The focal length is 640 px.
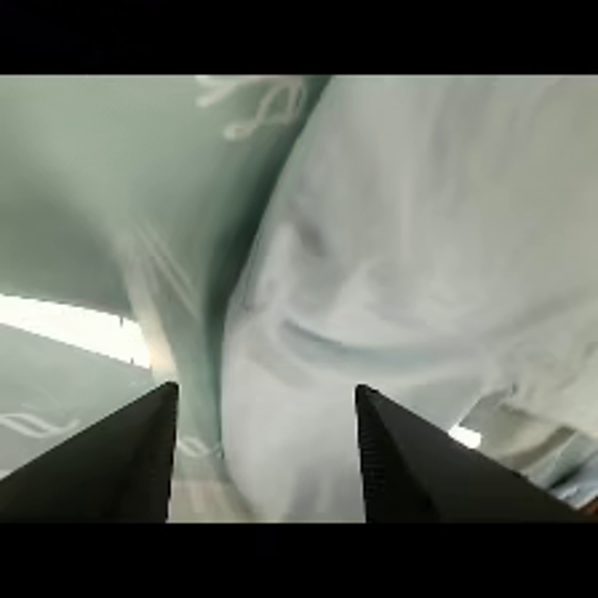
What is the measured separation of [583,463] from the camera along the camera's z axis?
0.740 meters
